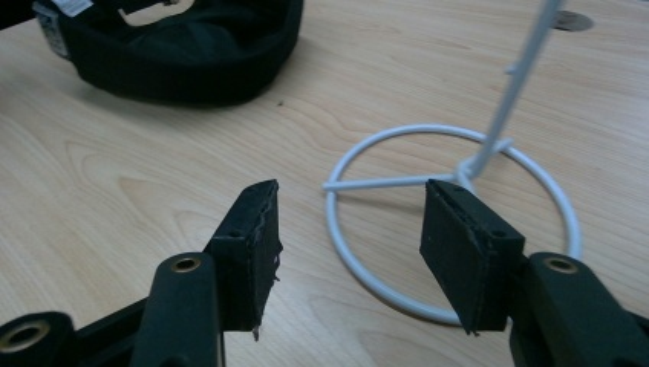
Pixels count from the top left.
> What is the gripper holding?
Nothing; its jaws are open
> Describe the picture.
Two open black gripper jaws are over a light wood-grain table with a pale wire stand on a round base and a black cap-like item behind.
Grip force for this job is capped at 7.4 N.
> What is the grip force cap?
7.4 N
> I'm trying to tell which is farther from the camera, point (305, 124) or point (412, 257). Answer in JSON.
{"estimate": "point (305, 124)"}
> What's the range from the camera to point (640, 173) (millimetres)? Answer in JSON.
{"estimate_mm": 199}
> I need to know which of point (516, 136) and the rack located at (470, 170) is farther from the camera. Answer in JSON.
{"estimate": "point (516, 136)"}
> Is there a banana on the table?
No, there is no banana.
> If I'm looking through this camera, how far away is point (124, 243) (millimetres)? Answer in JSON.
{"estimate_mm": 184}
